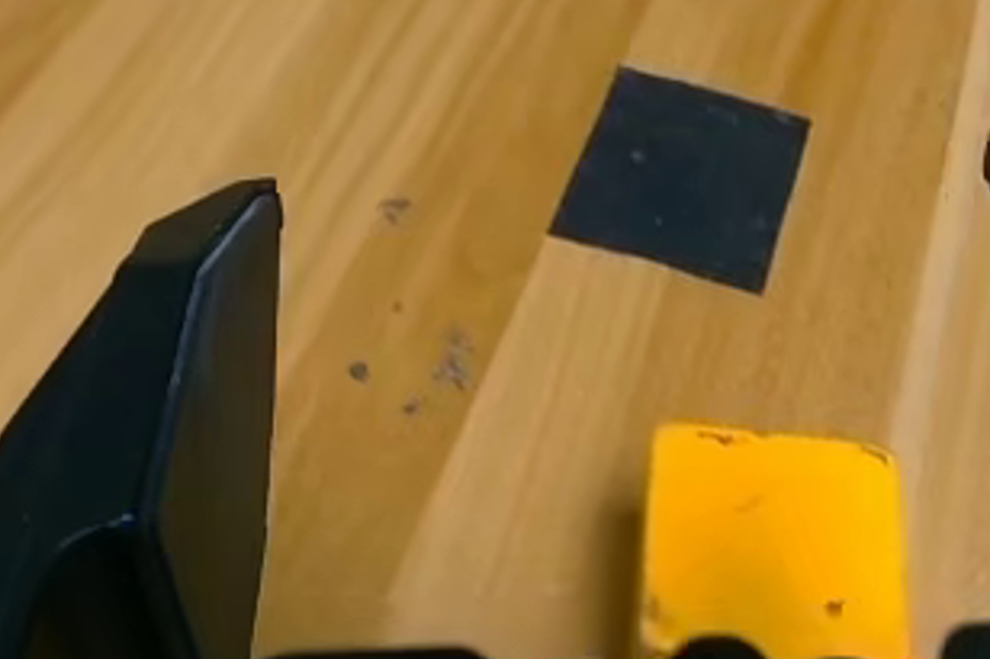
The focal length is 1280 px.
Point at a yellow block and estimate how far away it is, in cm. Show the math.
Location: (773, 528)
Endpoints: (644, 562), (904, 562)
Apparent span = 904 - 644 = 260 px
True span: about 4.0 cm
Distance = focal length * true span / apparent span = 1280 * 4.0 / 260 = 19.7 cm
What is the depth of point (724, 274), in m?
0.276
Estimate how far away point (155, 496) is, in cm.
7.9
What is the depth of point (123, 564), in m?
0.078
